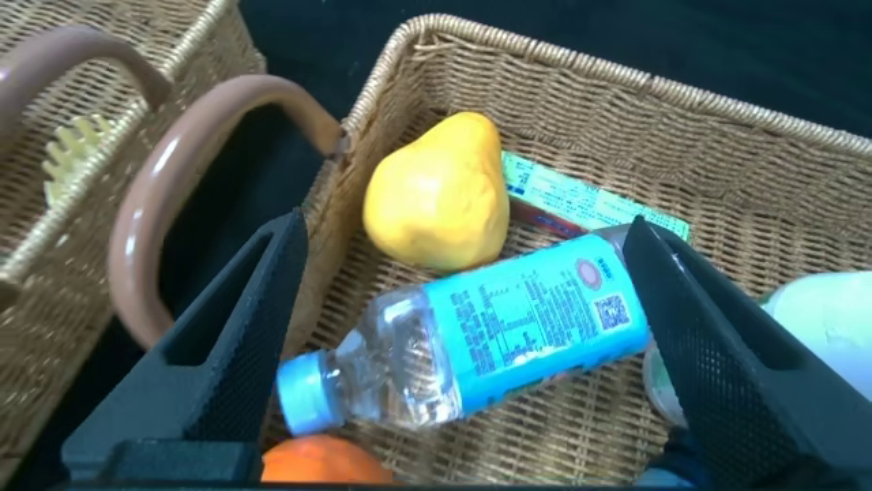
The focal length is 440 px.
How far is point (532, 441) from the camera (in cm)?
21.3
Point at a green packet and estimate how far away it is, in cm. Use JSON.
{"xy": [559, 203], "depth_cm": 23.8}
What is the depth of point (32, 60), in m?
0.14
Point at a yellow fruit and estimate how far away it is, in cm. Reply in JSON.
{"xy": [438, 198], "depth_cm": 18.3}
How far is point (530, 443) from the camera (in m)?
0.21
